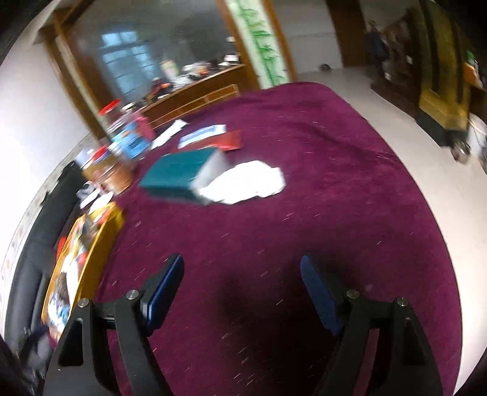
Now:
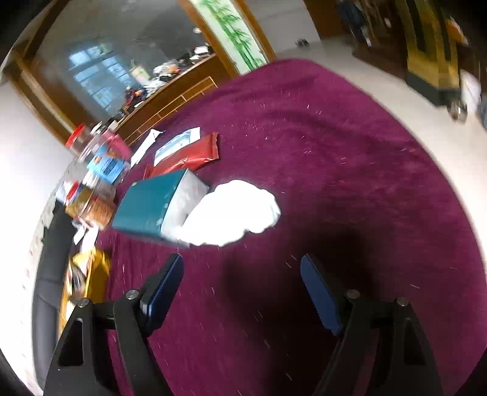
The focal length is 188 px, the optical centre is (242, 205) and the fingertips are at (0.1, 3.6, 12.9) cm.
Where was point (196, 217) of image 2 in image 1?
[218, 182]
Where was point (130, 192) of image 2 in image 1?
[161, 160]
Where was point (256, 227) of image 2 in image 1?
[263, 193]
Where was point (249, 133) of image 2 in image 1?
[267, 135]
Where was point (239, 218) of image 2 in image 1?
[253, 183]
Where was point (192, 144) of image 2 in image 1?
[219, 135]
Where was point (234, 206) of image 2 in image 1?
[251, 175]
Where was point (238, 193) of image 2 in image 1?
[255, 168]
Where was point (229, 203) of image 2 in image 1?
[247, 173]
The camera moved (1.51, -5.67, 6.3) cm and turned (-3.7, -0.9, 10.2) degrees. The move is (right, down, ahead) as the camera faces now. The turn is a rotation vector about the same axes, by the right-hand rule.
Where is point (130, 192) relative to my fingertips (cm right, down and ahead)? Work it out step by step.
Match in image 1: (161, 160)
Lens distortion: significant, but it mostly cancels in the depth
Without the rotation = (161, 160) rotated by (3.7, 0.9, -10.2) degrees = (155, 162)
Shift in y = 162 - 192 = -30 px
Pixels from centre = 162 - 205 = -43 px
Depth = (focal length * move down - pixels from centre * move ahead) / shift = (188 * (-5.67) - (-43) * 6.3) / (-30) = (-1065.96 - (-270.9)) / (-30) = -795.06 / (-30) = 26.5 cm
Right of the camera: about -18.3 cm
Down from the camera: about -2.1 cm
Offset = (right, down, depth) - fingertips = (-18.3, -2.1, 26.5) - (0.1, 3.6, 12.9) = (-18.4, -5.7, 13.6) cm
Between the fingers? no
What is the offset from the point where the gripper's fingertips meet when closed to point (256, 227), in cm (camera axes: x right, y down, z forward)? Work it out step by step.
Match in image 1: (263, 193)
Lens distortion: small
Without the rotation = (263, 193) rotated by (3.7, 0.9, -10.2) degrees = (263, 177)
Shift in y = 177 - 227 = -50 px
Pixels from centre = 177 - 205 = -28 px
Depth = (focal length * move down - pixels from centre * move ahead) / shift = (188 * (-5.67) - (-28) * 6.3) / (-50) = (-1065.96 - (-176.4)) / (-50) = -889.56 / (-50) = 17.8 cm
Right of the camera = (x - centre x) * depth / focal length = (256 - 242) * 17.8 / 188 = 1.3 cm
Down from the camera = (y - centre y) * depth / focal length = (227 - 205) * 17.8 / 188 = 2.1 cm
Offset = (right, down, depth) - fingertips = (1.3, 2.1, 17.8) - (0.1, 3.6, 12.9) = (1.2, -1.5, 4.9) cm
Between the fingers? no
